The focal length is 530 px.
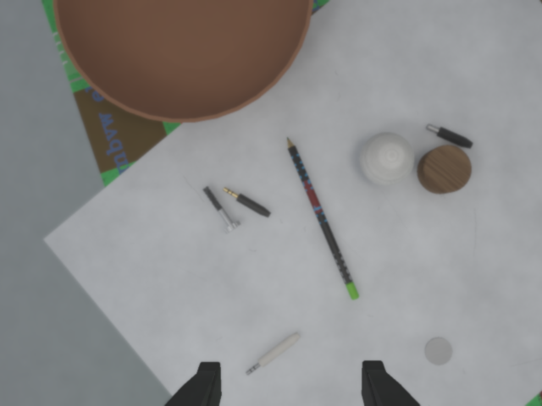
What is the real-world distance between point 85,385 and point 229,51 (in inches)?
45.26

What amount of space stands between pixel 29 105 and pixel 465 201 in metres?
1.241

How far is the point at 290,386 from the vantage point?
17.02 inches

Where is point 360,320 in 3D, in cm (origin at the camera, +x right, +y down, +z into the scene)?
(7.4, 9.7, 43.2)

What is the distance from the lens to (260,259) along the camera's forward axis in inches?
17.22

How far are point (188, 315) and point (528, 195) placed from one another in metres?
0.300

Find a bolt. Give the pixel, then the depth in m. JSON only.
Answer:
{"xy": [221, 211], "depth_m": 0.430}

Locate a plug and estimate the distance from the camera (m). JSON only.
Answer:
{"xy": [275, 352], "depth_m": 0.426}

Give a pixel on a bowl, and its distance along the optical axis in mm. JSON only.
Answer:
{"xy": [182, 52], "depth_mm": 443}

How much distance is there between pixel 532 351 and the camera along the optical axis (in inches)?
16.78

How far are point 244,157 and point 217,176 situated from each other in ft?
0.090

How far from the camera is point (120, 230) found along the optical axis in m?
0.443

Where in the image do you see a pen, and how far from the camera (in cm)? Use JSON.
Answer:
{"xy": [323, 220], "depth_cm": 42.9}

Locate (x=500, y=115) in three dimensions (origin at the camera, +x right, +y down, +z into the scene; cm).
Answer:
(19.2, -7.4, 43.5)

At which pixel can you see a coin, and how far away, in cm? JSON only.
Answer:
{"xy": [438, 351], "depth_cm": 42.7}

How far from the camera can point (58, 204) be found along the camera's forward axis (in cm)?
135.3

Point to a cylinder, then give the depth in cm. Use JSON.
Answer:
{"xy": [444, 169], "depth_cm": 41.1}

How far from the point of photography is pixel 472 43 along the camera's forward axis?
43.8 cm

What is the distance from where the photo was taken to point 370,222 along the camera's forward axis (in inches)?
17.14

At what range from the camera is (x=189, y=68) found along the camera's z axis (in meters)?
0.442
